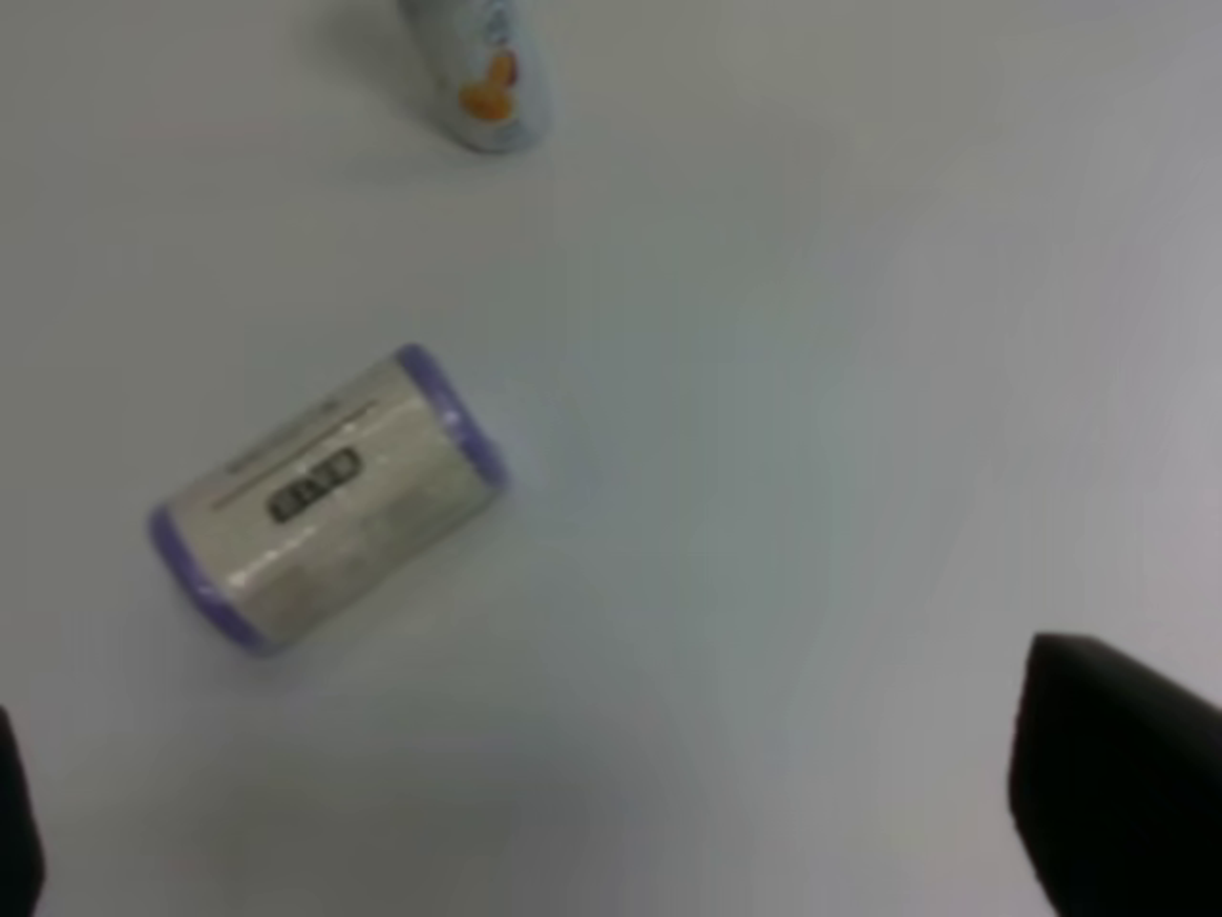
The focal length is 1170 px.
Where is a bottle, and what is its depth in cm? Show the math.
Location: (478, 77)
Opposite edges: (436, 83), (529, 49)
Size in pixels = √((529 − 436)² + (83 − 49)²) = 99 px
Real size ≈ 4.2 cm
Depth = focal length × real size / size in pixels = 1170 × 4.2 / 99 = 49.6 cm
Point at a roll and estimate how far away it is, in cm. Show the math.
Location: (323, 499)
Opposite edges: (188, 598), (469, 410)
Size in pixels = √((469 − 188)² + (598 − 410)²) = 338 px
Real size ≈ 11.4 cm
Depth = focal length × real size / size in pixels = 1170 × 11.4 / 338 = 39.5 cm
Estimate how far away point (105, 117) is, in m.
0.60
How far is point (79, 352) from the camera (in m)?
0.53
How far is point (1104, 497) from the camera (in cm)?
40.1
